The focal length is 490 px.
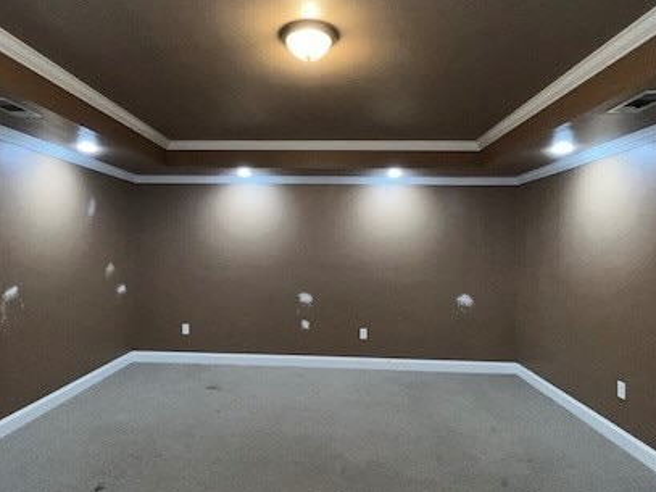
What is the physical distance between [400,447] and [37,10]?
10.6 ft

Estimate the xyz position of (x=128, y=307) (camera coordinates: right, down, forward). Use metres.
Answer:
(-2.28, 0.70, 5.42)

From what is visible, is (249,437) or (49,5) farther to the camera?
(249,437)

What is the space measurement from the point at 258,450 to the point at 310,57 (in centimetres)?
245

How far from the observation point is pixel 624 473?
9.94 ft

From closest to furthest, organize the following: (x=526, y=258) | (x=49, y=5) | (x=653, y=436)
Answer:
1. (x=49, y=5)
2. (x=653, y=436)
3. (x=526, y=258)

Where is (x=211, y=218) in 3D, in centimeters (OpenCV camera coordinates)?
(-134, -32, 554)

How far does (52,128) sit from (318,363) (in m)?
3.59

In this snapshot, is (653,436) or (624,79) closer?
(624,79)

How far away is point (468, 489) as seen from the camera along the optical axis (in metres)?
2.75

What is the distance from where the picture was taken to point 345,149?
4727mm

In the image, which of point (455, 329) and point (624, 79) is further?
point (455, 329)

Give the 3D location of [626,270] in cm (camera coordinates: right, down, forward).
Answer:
(209, 17, 351)

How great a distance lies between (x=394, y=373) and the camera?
5294 mm

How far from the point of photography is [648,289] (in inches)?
128

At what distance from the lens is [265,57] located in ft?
8.63

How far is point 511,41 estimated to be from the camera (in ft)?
8.03

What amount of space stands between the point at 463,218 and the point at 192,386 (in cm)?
337

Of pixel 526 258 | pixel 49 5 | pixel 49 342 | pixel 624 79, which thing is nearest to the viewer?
pixel 49 5

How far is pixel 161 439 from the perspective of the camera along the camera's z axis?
333 cm

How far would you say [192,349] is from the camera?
18.2 ft

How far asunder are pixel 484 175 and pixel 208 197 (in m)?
3.06

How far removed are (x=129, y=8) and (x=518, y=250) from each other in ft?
14.9
